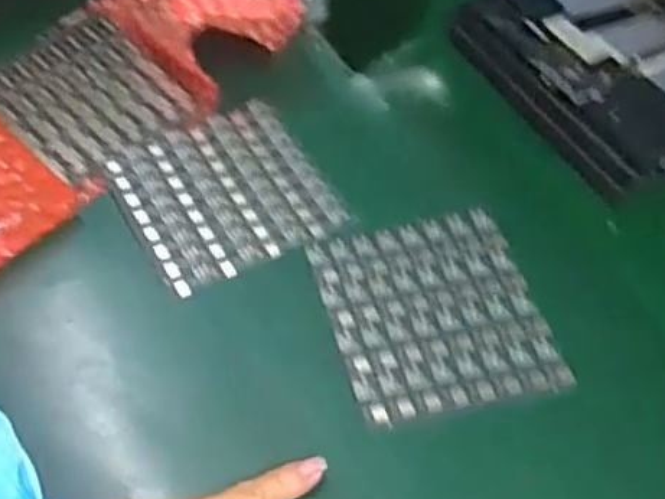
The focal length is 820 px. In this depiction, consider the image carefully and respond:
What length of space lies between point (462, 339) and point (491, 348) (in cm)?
1.3

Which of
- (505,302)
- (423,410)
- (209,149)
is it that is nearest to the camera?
(423,410)

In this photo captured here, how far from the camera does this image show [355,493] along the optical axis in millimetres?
339

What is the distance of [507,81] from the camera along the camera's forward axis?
0.474 metres

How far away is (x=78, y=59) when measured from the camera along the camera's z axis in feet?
1.568

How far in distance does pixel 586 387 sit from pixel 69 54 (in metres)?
0.336

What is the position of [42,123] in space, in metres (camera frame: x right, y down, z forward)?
(-0.162, -0.071, 0.445)

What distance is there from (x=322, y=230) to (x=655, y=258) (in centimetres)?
15.9

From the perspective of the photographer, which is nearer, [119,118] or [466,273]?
[466,273]

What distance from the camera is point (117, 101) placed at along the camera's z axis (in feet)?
1.507

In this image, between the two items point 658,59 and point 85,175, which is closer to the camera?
point 85,175

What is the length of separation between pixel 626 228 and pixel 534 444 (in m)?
0.135

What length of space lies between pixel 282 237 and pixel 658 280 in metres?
0.179

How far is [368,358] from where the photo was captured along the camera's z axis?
1.243ft

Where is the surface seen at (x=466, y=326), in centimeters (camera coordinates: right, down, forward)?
(6.0, 3.7, 39.3)

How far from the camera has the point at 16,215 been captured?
38.1cm

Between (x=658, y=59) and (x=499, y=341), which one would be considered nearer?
(x=499, y=341)

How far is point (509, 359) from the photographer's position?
1.262ft

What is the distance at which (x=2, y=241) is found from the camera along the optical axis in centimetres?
38.1

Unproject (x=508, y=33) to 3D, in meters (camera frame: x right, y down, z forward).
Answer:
(0.092, -0.115, 0.481)

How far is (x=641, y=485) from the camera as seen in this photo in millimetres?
358

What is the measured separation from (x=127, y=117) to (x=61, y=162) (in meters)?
0.047

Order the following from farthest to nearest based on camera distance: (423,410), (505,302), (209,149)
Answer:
1. (209,149)
2. (505,302)
3. (423,410)
